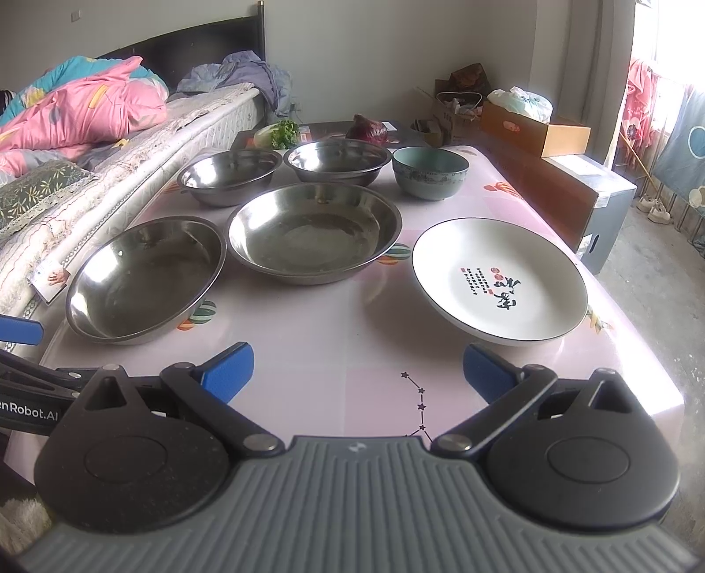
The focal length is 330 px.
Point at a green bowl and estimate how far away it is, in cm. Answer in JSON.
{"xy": [430, 172], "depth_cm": 41.4}
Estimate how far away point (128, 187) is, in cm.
53.5
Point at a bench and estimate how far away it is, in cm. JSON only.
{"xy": [335, 353], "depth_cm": 26.1}
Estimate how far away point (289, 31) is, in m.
1.524
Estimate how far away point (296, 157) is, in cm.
51.1
